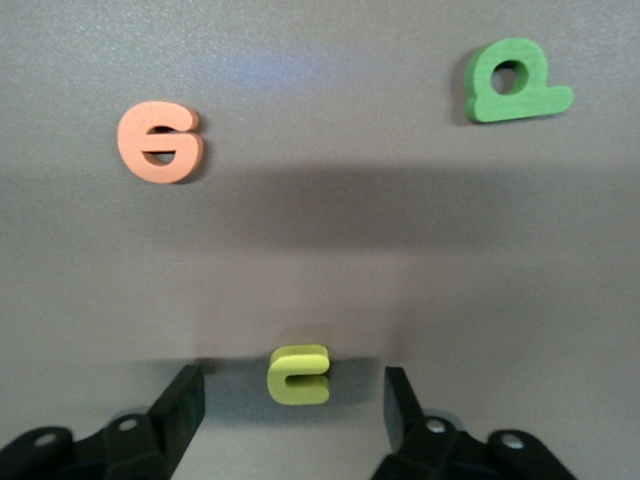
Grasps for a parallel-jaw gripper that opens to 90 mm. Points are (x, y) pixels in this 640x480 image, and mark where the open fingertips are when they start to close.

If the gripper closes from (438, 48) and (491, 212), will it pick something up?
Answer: No

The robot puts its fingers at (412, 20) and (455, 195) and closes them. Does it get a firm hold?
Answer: No

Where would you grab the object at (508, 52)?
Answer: [[513, 2], [513, 152]]

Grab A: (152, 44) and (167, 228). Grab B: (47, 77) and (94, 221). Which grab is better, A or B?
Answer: A

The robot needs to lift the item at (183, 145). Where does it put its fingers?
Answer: [[150, 66], [180, 211]]

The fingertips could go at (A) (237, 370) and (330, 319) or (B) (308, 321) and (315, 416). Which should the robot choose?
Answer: B

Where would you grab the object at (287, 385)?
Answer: [[239, 372], [356, 370]]

